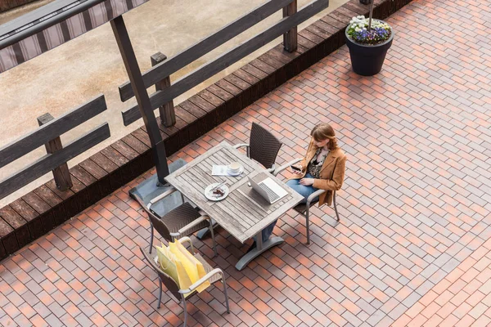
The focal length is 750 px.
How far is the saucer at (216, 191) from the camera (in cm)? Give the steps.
Opposite edges: (203, 192), (229, 192)
Real size ≈ 26.7 cm
Size in pixels = 229 - 203 = 26 px
Depth = focal length * real size / size in pixels = 750 * 26.7 / 26 = 770.2 cm
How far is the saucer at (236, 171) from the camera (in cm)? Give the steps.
Opposite edges: (227, 171), (243, 171)
Real size ≈ 17.6 cm
Size in pixels = 243 - 227 = 16 px
Depth = focal length * real size / size in pixels = 750 * 17.6 / 16 = 825.0 cm
